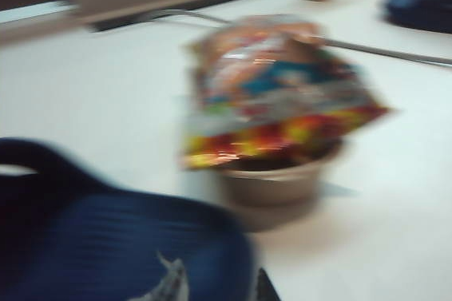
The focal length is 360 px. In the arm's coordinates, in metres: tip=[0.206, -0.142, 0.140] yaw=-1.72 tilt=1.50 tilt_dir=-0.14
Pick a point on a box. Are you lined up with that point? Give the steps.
Box: at (275, 181)
Where the gripper would land if it went straight down: below the picture
Error right in the picture ≈ 0.015 m
Error up in the picture ≈ 0.123 m
Picture right, in the arm's axes = (cos(yaw), sin(yaw)) = (cos(-1.72), sin(-1.72)) = (-0.149, -0.989)
Picture up, in the arm's axes = (-sin(yaw), cos(yaw)) = (0.989, -0.149)
Move = error right · picture right + error up · picture up = 0.015 · (-0.149, -0.989) + 0.123 · (0.989, -0.149) = (0.119, -0.033) m
Target = tip + move = (0.206, -0.142) + (0.119, -0.033) = (0.325, -0.175) m
Length of the move = √(0.119² + (-0.033)²) = 0.123 m
Lined up (within 0.02 m)? 0.123 ≥ 0.02, so no
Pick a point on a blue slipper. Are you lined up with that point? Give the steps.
Blue slipper: at (105, 239)
Where the gripper would land if it went straight down: below the picture
Error right in the picture ≈ -0.091 m
Error up in the picture ≈ 0.093 m
Picture right, in the arm's axes = (cos(yaw), sin(yaw)) = (cos(-1.72), sin(-1.72)) = (-0.149, -0.989)
Picture up, in the arm's axes = (-sin(yaw), cos(yaw)) = (0.989, -0.149)
Move = error right · picture right + error up · picture up = -0.091 · (-0.149, -0.989) + 0.093 · (0.989, -0.149) = (0.106, 0.076) m
Target = tip + move = (0.206, -0.142) + (0.106, 0.076) = (0.312, -0.066) m
Length of the move = √(0.106² + 0.076²) = 0.130 m
Lined up (within 0.02 m)? 0.130 ≥ 0.02, so no
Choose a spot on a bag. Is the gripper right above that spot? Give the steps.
Bag: at (273, 95)
Where the gripper would land if it went straight down: below the picture
Error right in the picture ≈ 0.017 m
Error up in the picture ≈ 0.154 m
Picture right, in the arm's axes = (cos(yaw), sin(yaw)) = (cos(-1.72), sin(-1.72)) = (-0.149, -0.989)
Picture up, in the arm's axes = (-sin(yaw), cos(yaw)) = (0.989, -0.149)
Move = error right · picture right + error up · picture up = 0.017 · (-0.149, -0.989) + 0.154 · (0.989, -0.149) = (0.150, -0.040) m
Target = tip + move = (0.206, -0.142) + (0.150, -0.040) = (0.356, -0.182) m
Length of the move = √(0.150² + (-0.040)²) = 0.155 m
Lined up (within 0.02 m)? 0.155 ≥ 0.02, so no
